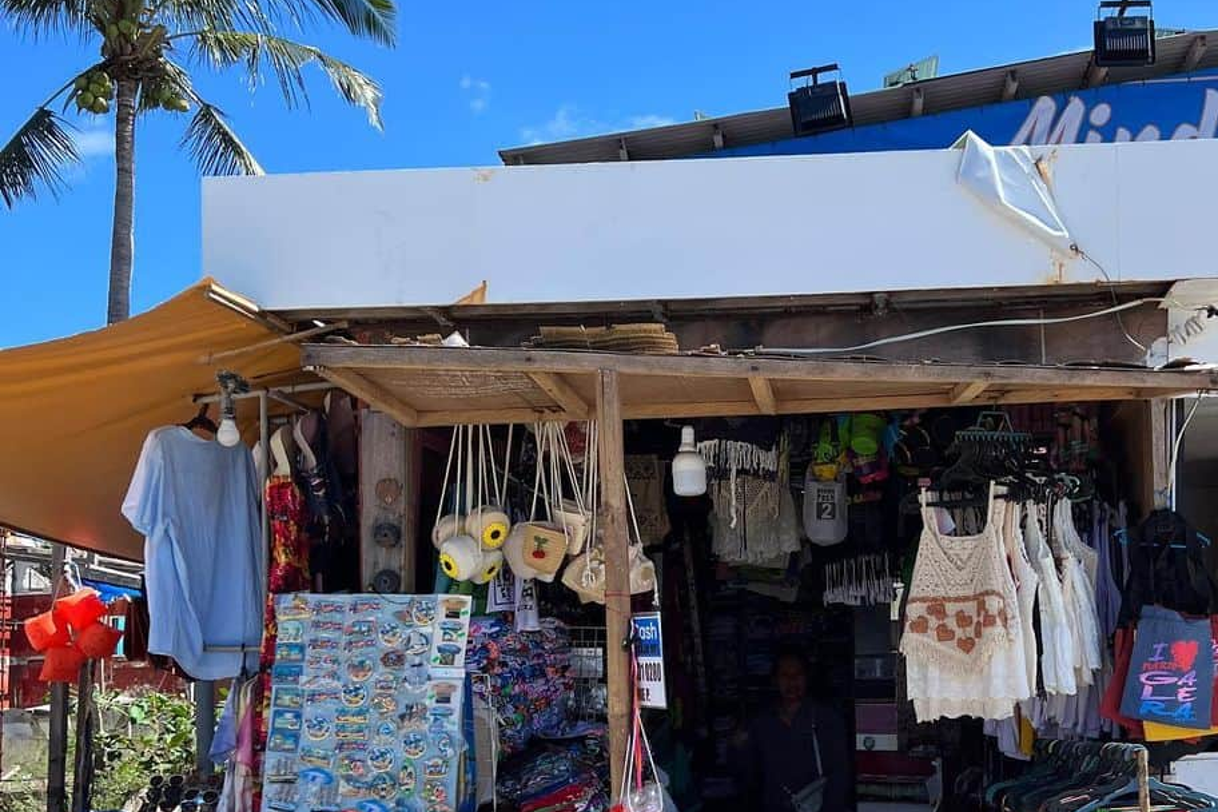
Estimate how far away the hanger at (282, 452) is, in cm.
583.6
